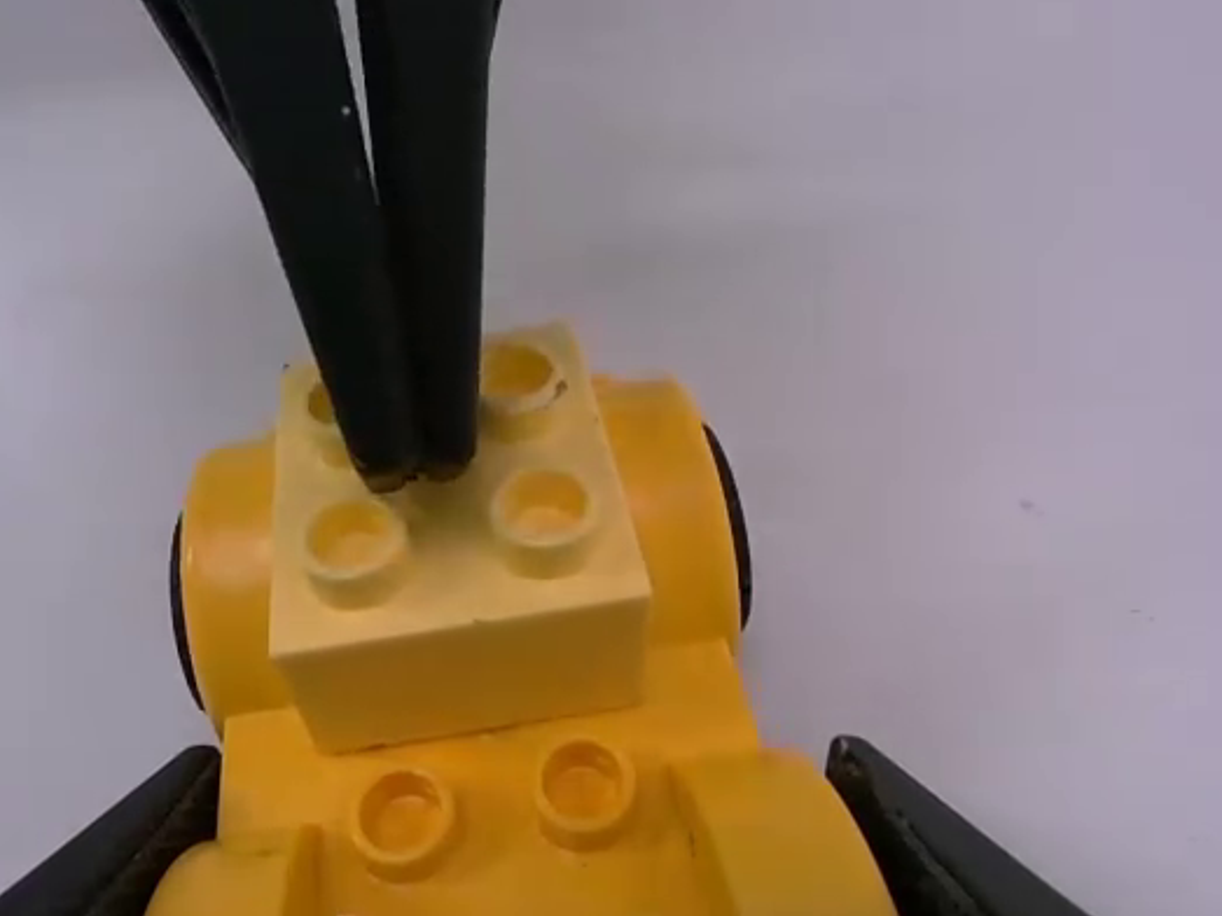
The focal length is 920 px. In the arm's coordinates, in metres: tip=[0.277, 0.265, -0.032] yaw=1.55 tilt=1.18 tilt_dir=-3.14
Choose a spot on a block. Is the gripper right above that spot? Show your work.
Block: at (475, 601)
Going straight down, the gripper lands at: (523, 795)
Gap right in the image ≈ -0.002 m
Gap up in the image ≈ 0.005 m
Image right, in the arm's axes = (cos(yaw), sin(yaw)) = (cos(1.55), sin(1.55)) = (0.021, 1.000)
Image up, in the arm's axes = (-sin(yaw), cos(yaw)) = (-1.000, 0.021)
Move = gap right × image right + gap up × image up = -0.002 × (0.021, 1.000) + 0.005 × (-1.000, 0.021) = (-0.005, -0.002) m
Target = tip + move = (0.277, 0.265) + (-0.005, -0.002) = (0.272, 0.263) m
Distance to move = √((-0.005)² + (-0.002)²) = 0.005 m
Lined up (within 0.02 m)? 0.005 < 0.02, so yes
